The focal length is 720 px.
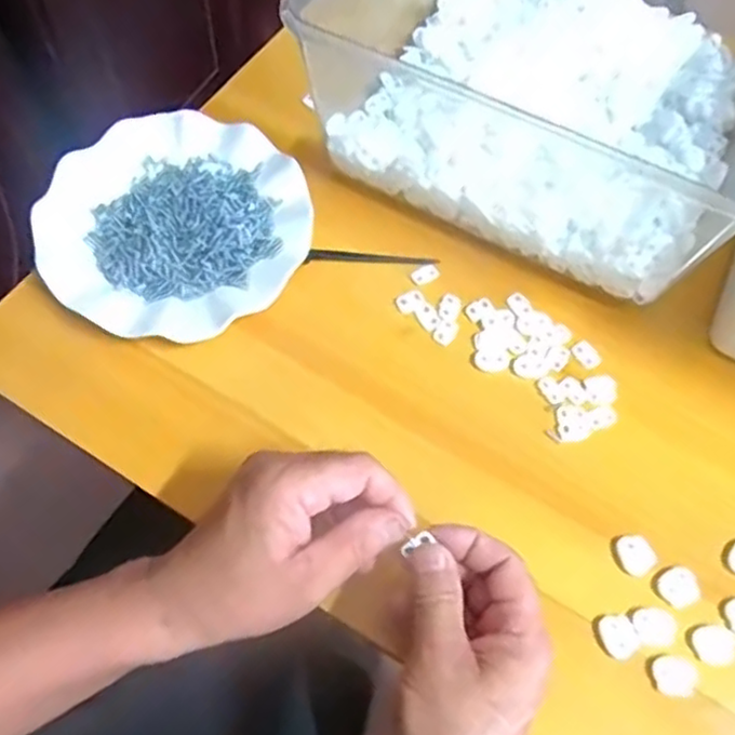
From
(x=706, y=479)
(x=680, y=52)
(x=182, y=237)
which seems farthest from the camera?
(x=680, y=52)

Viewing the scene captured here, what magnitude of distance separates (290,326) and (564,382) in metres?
0.18

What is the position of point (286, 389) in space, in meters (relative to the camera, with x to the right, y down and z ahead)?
(-0.052, 0.014, 0.460)

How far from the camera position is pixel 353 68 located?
553mm

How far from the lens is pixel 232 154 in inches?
20.68

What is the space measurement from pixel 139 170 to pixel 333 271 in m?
0.17

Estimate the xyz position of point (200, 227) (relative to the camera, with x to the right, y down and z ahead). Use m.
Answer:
(-0.115, -0.096, 0.491)

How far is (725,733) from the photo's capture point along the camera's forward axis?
382 mm

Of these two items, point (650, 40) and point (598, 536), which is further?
point (650, 40)

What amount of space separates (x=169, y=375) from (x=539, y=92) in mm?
352

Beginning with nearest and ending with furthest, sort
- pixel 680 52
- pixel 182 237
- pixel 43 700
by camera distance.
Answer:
pixel 43 700 → pixel 182 237 → pixel 680 52

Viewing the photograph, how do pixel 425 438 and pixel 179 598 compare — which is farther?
pixel 425 438

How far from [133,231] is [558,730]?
1.333ft

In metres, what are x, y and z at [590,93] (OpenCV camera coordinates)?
(0.173, -0.212, 0.553)

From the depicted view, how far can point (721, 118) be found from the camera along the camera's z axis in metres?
0.52

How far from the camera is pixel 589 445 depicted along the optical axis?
45.2cm

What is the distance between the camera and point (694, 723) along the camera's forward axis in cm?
38.3

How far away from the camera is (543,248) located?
0.48 metres

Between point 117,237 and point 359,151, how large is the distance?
0.584 feet

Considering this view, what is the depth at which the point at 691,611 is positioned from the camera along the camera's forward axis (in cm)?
40.4

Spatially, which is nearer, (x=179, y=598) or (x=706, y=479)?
(x=179, y=598)

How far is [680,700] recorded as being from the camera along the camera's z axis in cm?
38.7

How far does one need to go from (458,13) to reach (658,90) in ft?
0.56
